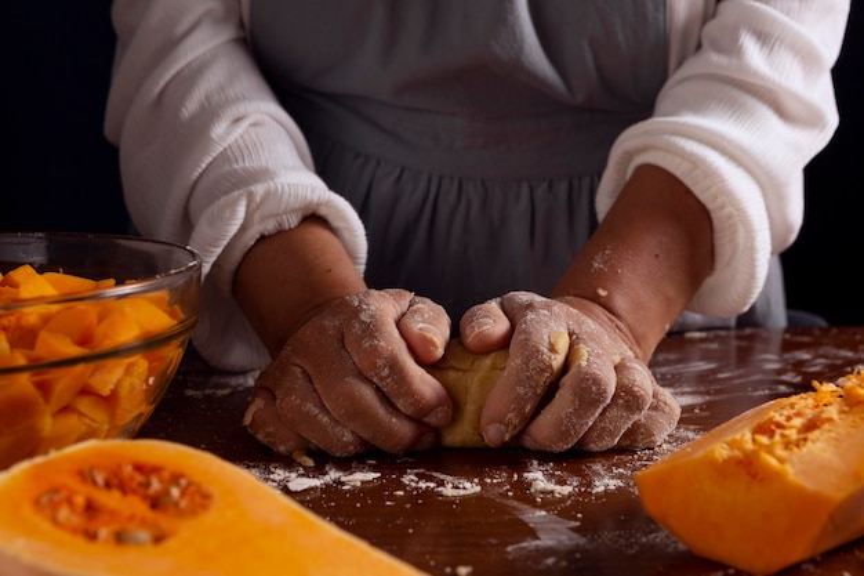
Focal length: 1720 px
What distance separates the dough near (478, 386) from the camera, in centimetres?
Approximately 90.0 cm.

